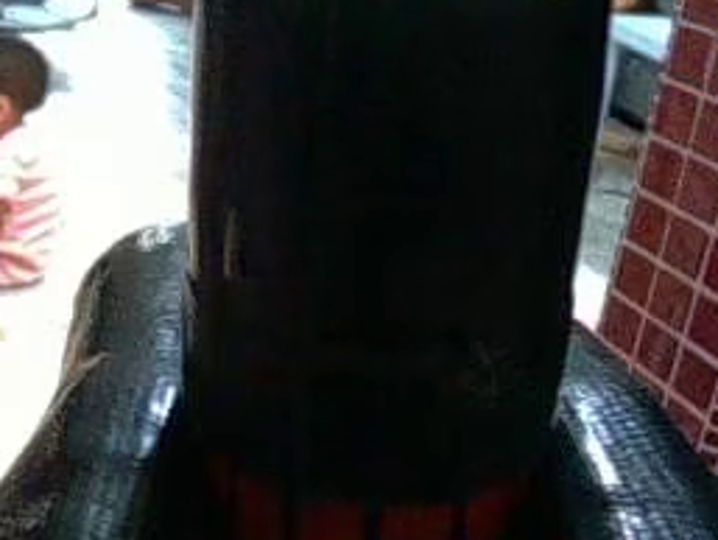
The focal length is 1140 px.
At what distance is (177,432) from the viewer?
6.7cm

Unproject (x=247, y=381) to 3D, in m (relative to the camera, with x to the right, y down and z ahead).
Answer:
(-0.006, 0.006, 0.063)

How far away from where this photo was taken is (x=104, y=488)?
0.202ft

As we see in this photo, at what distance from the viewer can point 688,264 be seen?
0.961 meters

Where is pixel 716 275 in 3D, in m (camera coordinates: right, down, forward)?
(0.283, 0.005, 0.936)

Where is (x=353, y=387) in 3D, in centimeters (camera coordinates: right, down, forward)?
(0.0, 0.6, 6.1)

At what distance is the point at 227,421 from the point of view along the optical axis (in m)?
0.065

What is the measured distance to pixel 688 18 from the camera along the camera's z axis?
3.109 feet

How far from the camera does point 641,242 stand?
1015 millimetres

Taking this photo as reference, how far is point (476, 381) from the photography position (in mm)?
61

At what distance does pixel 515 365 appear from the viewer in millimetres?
62

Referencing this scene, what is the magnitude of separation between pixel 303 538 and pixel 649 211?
3.203ft

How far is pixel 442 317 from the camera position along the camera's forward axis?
2.38 inches
